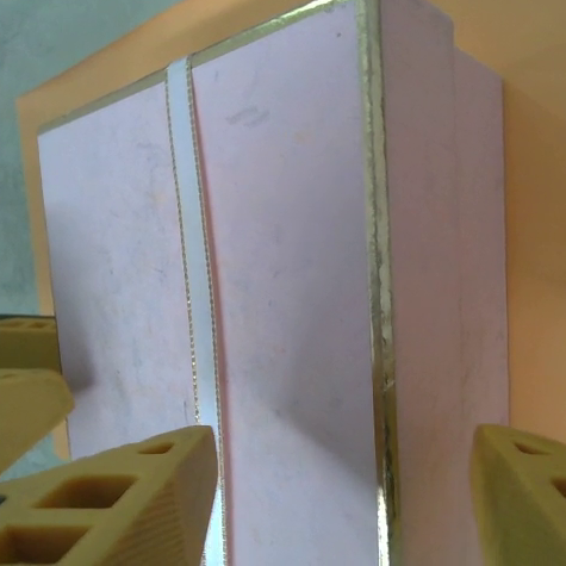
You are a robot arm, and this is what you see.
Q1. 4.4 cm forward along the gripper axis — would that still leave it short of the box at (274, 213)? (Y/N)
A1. N

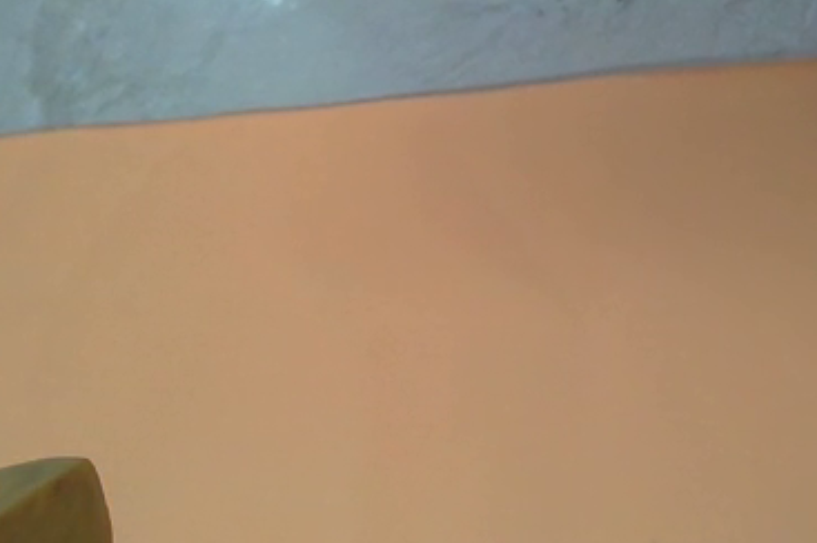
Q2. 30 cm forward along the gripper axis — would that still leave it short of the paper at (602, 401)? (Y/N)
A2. N

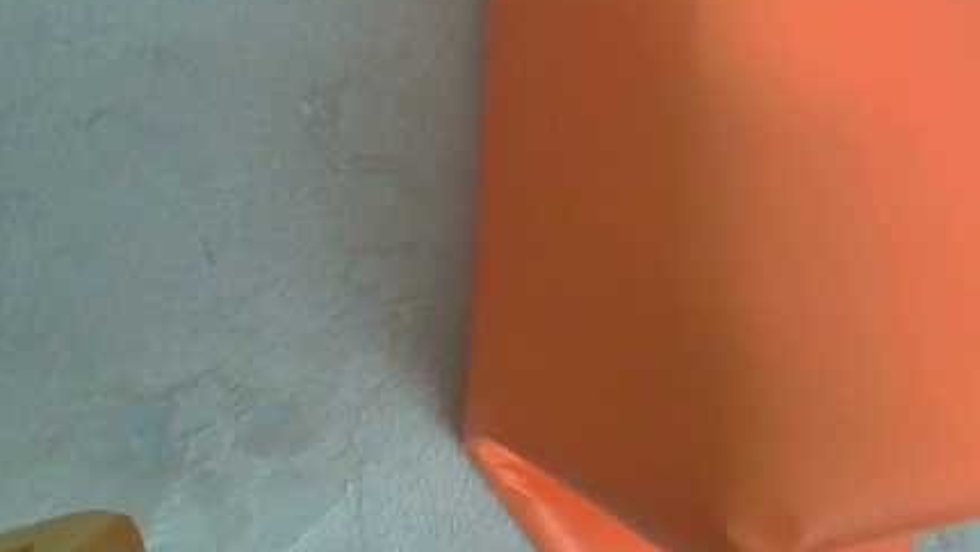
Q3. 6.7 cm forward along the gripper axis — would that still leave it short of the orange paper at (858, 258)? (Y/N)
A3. N

